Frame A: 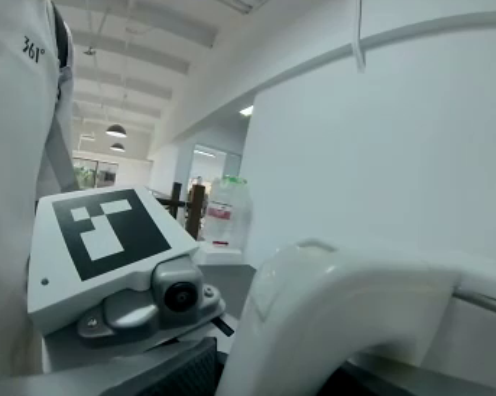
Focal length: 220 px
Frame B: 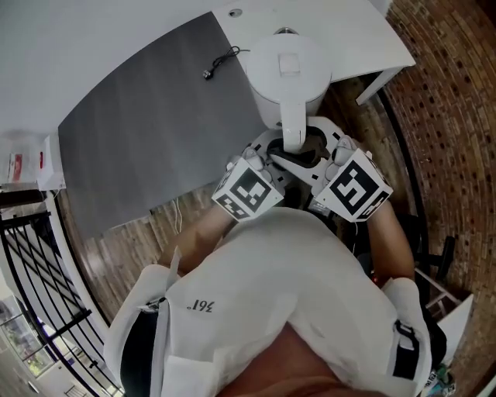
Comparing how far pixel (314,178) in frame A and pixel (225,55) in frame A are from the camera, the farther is pixel (225,55) in frame A.
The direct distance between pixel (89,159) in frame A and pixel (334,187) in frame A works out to 22.0 feet.
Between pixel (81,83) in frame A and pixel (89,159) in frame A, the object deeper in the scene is pixel (89,159) in frame A.
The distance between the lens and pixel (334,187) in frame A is 3.3 feet.
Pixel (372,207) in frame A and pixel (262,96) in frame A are 4.3 feet apart.
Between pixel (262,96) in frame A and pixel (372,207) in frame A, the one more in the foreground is pixel (372,207) in frame A.
